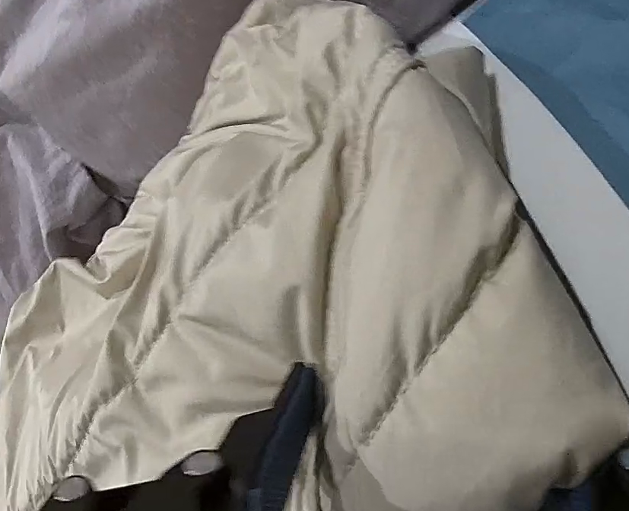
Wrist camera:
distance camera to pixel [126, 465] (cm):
15.7
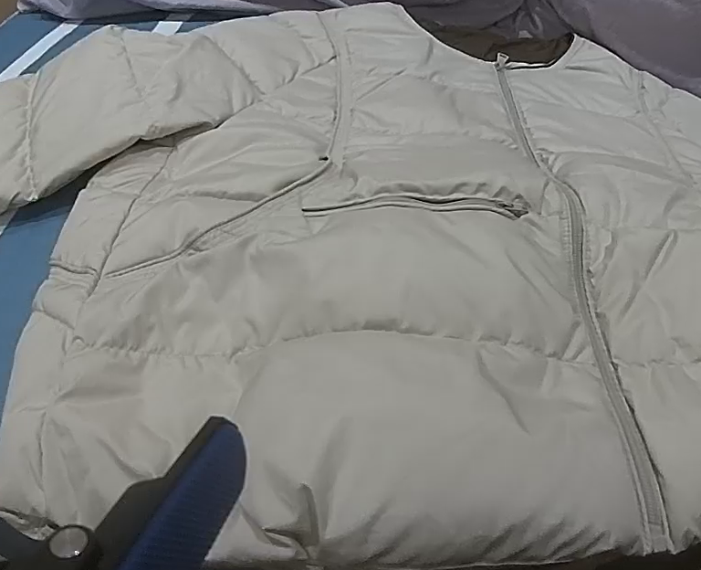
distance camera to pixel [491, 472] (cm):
18.9
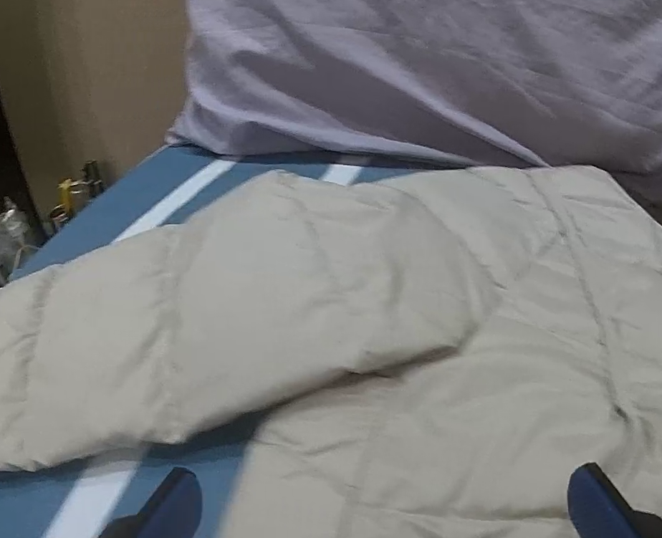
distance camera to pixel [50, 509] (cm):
16.3
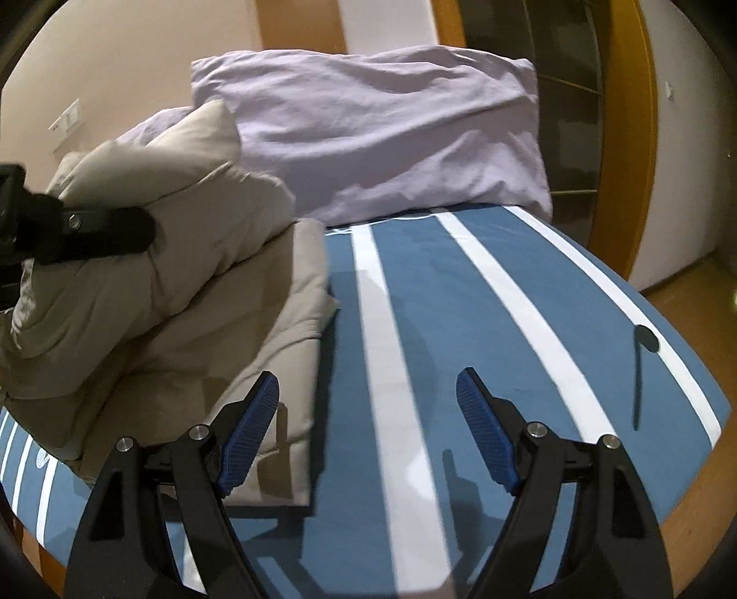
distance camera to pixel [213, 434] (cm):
6.7
